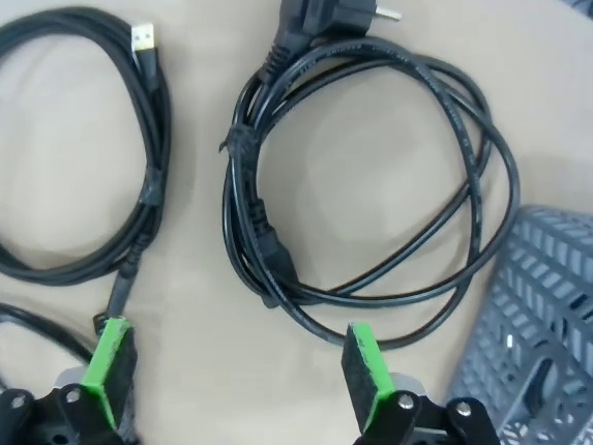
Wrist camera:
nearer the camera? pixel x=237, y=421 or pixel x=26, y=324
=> pixel x=26, y=324
